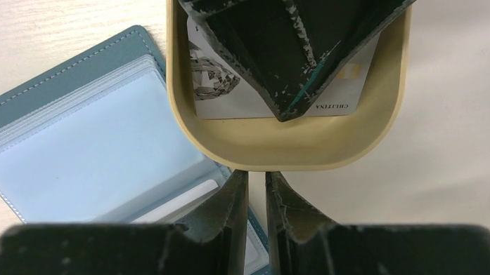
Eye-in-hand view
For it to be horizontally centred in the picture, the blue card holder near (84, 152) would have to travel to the right.
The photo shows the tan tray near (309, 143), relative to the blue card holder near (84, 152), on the right.
